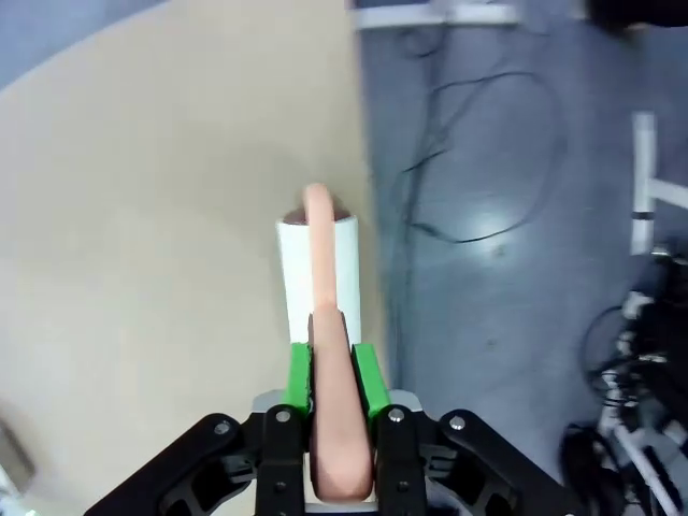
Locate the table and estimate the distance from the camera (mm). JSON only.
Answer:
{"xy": [140, 215], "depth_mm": 254}

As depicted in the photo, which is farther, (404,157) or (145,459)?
(404,157)

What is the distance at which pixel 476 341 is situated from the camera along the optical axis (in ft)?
4.146

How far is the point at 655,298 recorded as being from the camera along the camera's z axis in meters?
1.166

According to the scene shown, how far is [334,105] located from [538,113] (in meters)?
1.056

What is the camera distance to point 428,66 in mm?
1004

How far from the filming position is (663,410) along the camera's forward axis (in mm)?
1340

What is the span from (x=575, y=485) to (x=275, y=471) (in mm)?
1765

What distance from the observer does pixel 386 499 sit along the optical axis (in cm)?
7.6

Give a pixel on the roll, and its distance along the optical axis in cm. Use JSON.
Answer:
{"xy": [297, 274], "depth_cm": 20.3}

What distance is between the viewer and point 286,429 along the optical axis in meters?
0.099

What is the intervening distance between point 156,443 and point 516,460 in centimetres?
35.1

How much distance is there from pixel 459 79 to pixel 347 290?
1.035 m

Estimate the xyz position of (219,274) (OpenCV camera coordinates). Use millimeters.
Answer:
(-88, 7, 264)

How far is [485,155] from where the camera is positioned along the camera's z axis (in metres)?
1.074

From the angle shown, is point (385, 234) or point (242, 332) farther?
point (385, 234)

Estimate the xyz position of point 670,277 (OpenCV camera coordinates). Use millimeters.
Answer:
(1240, 48, 1116)

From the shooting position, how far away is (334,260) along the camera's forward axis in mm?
181

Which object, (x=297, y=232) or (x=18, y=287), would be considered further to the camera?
(x=18, y=287)
